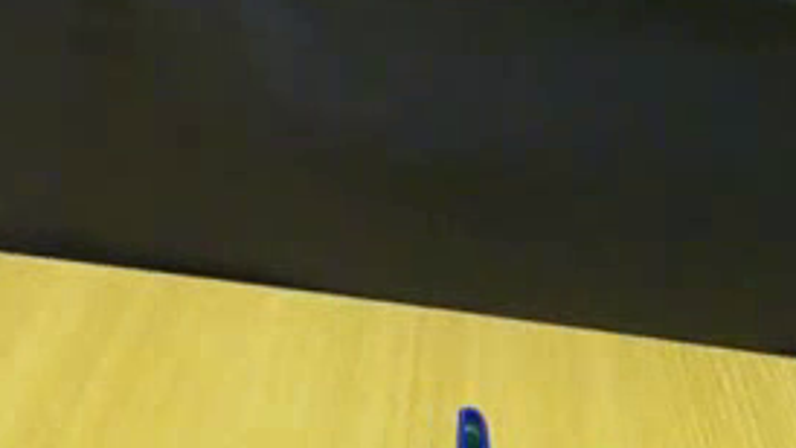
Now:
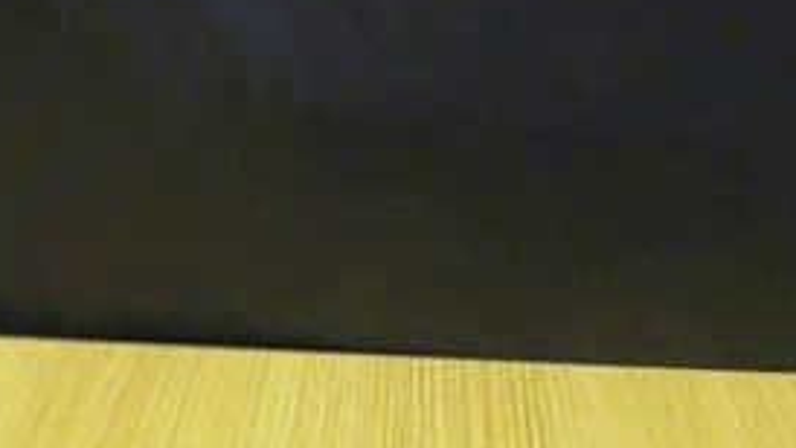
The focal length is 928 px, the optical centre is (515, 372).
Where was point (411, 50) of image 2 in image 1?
[388, 82]
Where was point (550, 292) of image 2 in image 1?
[477, 262]
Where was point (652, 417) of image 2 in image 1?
[540, 360]
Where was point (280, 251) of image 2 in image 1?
[281, 217]
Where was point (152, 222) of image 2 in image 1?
[190, 188]
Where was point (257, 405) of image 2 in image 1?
[252, 327]
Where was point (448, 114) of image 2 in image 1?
[411, 129]
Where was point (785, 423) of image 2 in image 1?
[643, 375]
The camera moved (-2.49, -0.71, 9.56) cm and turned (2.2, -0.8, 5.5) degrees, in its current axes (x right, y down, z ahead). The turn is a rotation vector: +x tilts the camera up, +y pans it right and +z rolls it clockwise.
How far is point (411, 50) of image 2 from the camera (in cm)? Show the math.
In image 1: (388, 82)
Lens distortion: too large to triangulate
Depth ≈ 22.4 cm
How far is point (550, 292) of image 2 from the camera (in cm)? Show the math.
In image 1: (477, 262)
Lens distortion: too large to triangulate
Depth ≈ 27.5 cm
